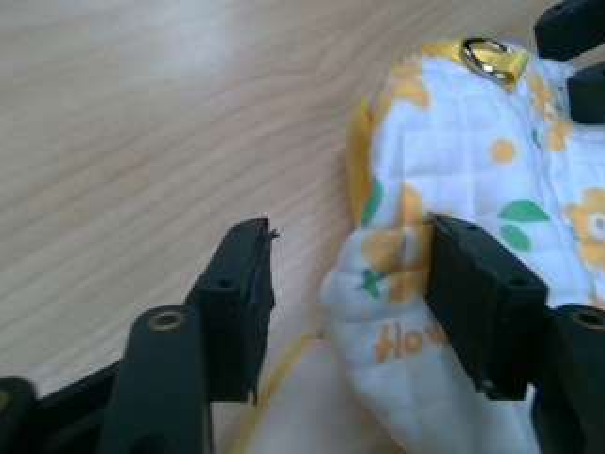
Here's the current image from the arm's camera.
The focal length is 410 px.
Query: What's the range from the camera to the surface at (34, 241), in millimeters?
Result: Close to 138 mm.
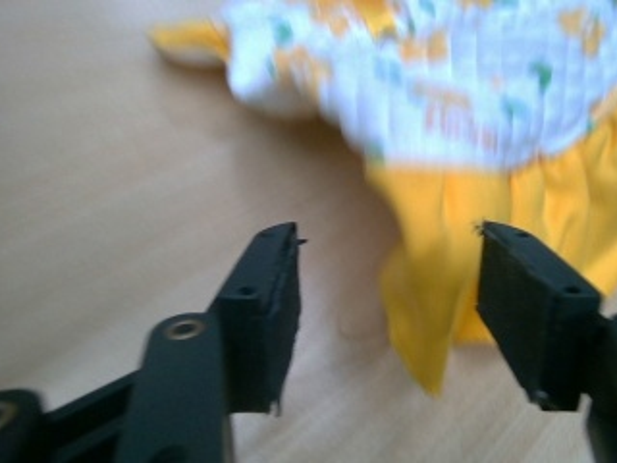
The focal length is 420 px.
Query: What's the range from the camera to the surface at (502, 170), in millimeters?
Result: Close to 161 mm.
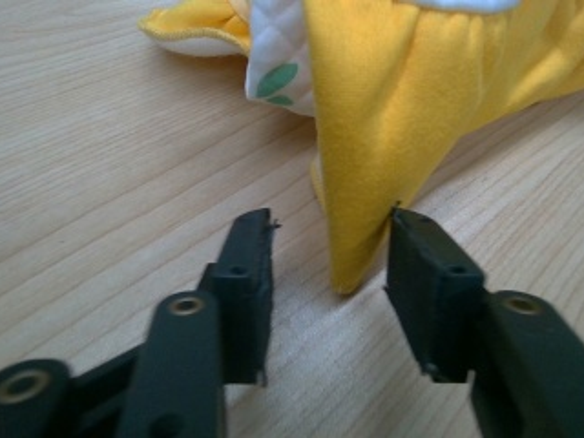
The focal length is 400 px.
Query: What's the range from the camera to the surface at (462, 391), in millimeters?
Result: Close to 106 mm.
